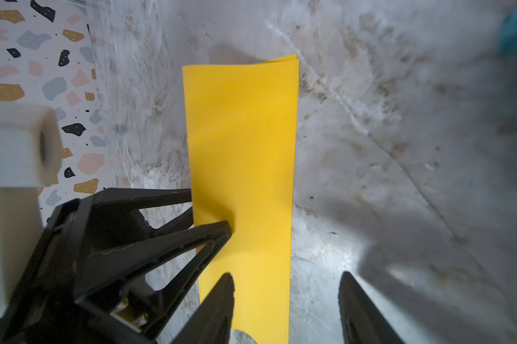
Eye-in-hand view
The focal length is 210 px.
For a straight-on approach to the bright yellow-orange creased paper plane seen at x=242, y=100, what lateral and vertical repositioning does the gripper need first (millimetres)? left: 27; up: 63
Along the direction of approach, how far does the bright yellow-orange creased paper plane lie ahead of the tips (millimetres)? 76
